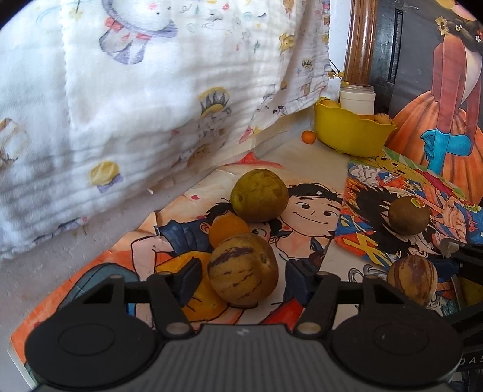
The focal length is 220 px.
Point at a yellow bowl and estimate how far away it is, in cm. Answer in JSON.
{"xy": [339, 128], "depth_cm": 40.9}
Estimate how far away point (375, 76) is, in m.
0.612
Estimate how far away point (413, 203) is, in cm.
21.7
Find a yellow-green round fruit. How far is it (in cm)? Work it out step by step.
Pixel: (259, 197)
Opposite edges: (240, 178), (278, 216)
Size in pixels = sqrt((278 - 240)**2 + (216 - 178)**2) = 54 px
Actual size ~ 5.1 cm
Depth = focal length * actual size / size in pixels = 220 * 5.1 / 54 = 20.8 cm
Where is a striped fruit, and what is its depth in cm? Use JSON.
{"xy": [242, 267], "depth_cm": 12.9}
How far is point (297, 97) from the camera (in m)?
0.347
